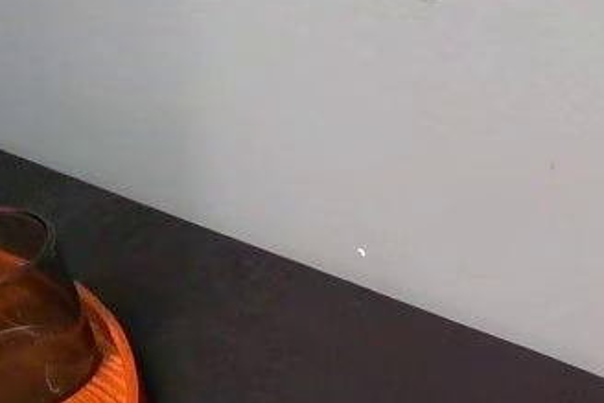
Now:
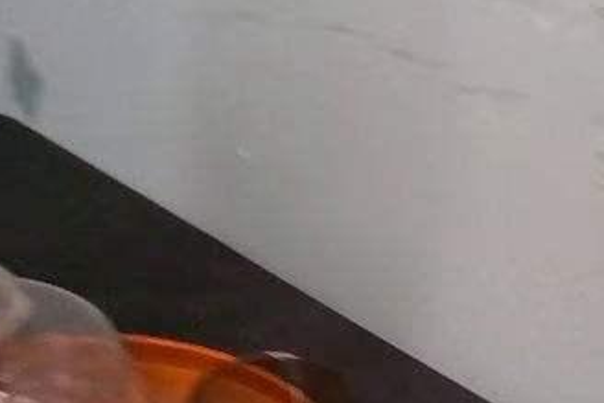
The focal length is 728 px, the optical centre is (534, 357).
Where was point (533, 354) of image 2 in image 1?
[312, 193]
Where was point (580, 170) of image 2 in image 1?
out of view
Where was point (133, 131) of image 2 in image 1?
out of view
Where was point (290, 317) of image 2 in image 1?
[52, 203]
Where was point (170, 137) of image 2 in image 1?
out of view
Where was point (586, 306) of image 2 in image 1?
[349, 122]
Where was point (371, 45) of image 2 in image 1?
out of view
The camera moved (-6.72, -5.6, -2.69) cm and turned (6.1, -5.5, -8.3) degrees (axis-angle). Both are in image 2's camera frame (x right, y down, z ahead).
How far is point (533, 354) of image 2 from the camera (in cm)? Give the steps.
Same point in image 1: (312, 193)
Lens distortion: small
Without the rotation = (312, 193) rotated by (-6.1, 5.5, 8.3) degrees = (409, 251)
Parallax in x = 409 - 533 = -124 px
Pixels from centre = 409 - 534 = -125 px
Depth = (focal length · move right - pixels from centre · move ahead) / parallax = (728 · (-6.72) - (-125) · (-2.69)) / (-124) = (-4892.16 - 336.25) / (-124) = -5228.41 / (-124) = 42.2 cm
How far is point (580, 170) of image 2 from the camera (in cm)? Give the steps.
Same point in image 1: out of view, so can't triangulate
Depth ≈ 35.9 cm
